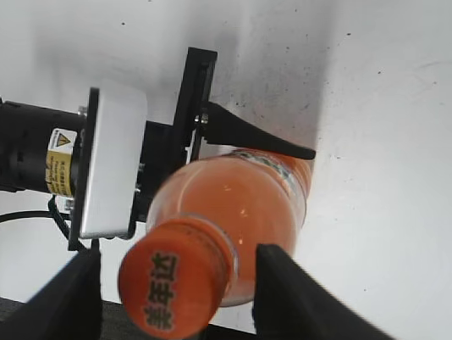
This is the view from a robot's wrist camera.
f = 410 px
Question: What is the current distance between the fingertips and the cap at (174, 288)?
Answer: About 0.5 in

